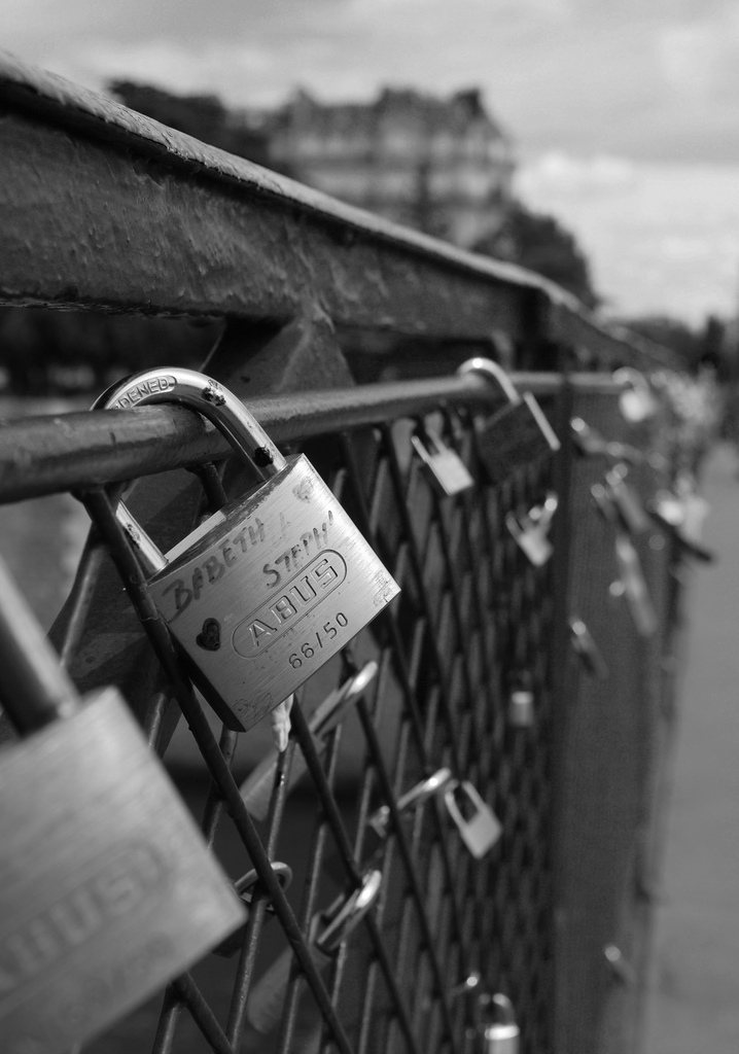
Estimate, in the real 3D scene, the distance from the small padlock near (256, 564) to the padlock shackle near (212, 410). [inches] Just the number.
=> 1.6
Estimate how far from the lens the padlock shackle near (212, 410) is. [inches] Just the number.
=> 17.4
What is the distance between the camera and the small padlock near (256, 564)? [inches] Just the number.
=> 16.8
